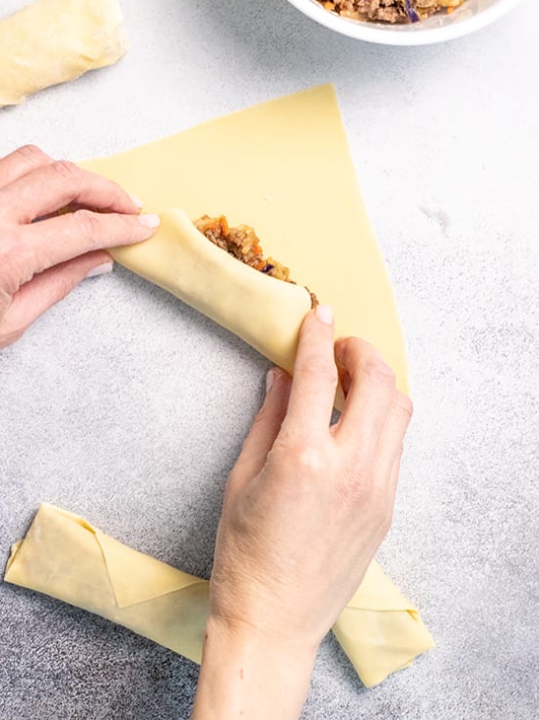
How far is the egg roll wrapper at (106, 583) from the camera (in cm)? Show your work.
Edge pixels: (14, 543), (206, 624)
Real size ≈ 10.4 cm
Size in the image = √((206 − 14)² + (624 − 543)²) = 208 px
Focal length ≈ 1490 px
Depth = focal length × real size / size in the image = 1490 × 10.4 / 208 = 74.5 cm
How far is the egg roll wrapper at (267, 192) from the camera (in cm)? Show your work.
Edge pixels: (312, 87), (404, 389)
Real size ≈ 16.0 cm
Size in the image = √((404 − 312)² + (389 − 87)²) = 316 px
Depth = focal length × real size / size in the image = 1490 × 16.0 / 316 = 75.4 cm
